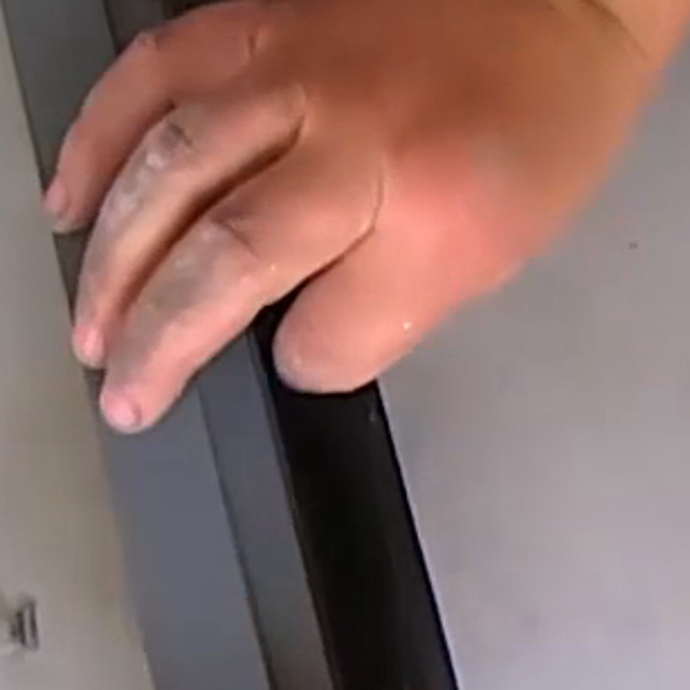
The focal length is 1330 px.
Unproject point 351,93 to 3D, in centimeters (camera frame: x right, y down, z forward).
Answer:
(0.1, -5.3, 27.8)

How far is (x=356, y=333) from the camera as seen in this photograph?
28.4cm

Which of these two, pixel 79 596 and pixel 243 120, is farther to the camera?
pixel 79 596

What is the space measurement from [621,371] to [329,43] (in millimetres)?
136

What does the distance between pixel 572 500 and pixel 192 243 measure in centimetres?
15.6

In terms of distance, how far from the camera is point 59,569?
0.388 metres

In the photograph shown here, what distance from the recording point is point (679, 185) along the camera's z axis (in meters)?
0.379

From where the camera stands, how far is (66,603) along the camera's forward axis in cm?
38.5

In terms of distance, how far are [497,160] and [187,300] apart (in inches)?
2.86

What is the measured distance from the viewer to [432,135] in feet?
0.910

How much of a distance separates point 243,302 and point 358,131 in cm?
4.3

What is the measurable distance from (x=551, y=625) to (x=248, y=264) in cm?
16.2

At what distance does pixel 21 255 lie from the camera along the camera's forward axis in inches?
15.73

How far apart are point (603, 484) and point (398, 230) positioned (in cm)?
13.0

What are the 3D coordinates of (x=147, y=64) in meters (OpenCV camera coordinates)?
(-0.043, -0.062, 0.292)

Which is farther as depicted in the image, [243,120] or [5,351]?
[5,351]

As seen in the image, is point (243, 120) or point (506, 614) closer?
point (243, 120)

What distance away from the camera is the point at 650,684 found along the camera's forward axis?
37.0 cm

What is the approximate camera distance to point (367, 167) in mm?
272

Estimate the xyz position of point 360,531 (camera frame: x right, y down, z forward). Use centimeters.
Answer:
(0.4, 4.6, 33.5)

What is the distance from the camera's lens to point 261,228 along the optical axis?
26.6 cm
